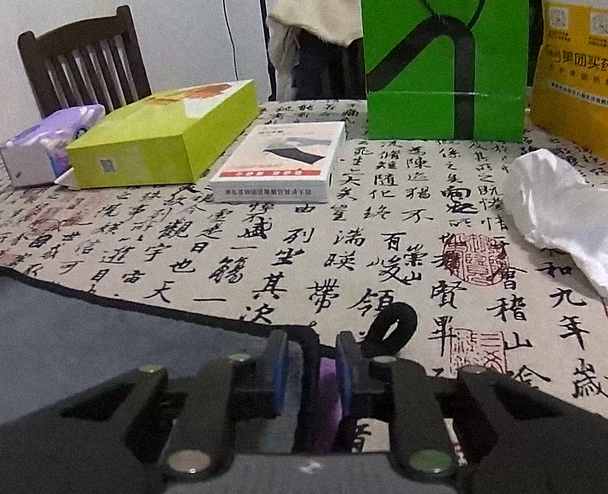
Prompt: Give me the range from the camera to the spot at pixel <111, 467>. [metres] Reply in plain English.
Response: About 0.050 metres from the camera.

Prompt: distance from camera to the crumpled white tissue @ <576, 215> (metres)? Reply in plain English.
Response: Somewhere near 0.214 metres.

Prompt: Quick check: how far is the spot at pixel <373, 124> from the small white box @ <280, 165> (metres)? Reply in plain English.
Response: It's about 0.139 metres.

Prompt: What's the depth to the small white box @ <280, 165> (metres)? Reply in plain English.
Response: Its depth is about 0.338 metres.

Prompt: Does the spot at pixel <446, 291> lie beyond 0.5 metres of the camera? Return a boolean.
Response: False

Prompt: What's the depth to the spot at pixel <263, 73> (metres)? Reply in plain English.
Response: It's roughly 1.652 metres from the lens.

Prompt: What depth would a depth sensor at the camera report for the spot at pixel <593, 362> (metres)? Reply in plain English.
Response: 0.164 metres.

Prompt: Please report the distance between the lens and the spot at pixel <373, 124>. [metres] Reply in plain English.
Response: 0.421 metres or so.

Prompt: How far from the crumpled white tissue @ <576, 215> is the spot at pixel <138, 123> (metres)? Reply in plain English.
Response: Best guess: 0.411 metres.

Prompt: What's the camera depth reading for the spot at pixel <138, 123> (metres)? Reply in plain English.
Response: Roughly 0.404 metres.

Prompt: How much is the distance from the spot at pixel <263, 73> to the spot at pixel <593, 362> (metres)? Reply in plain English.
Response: Best guess: 1.721 metres.

